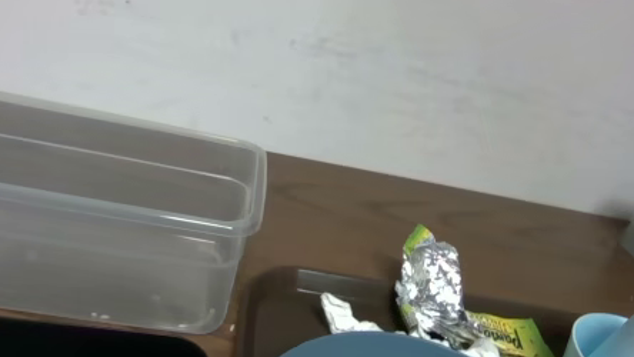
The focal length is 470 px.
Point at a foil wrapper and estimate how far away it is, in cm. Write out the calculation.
Position in the image: (429, 289)
Endpoints: (397, 299), (459, 280)
Apparent size = sqrt((459 - 397)**2 + (299 - 280)**2) = 65 px
Actual size ~ 5.2 cm
Depth = focal length * actual size / apparent size = 470 * 5.2 / 65 = 37.6 cm
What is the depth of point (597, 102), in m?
0.607
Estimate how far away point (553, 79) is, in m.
0.588
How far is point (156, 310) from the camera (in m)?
0.307
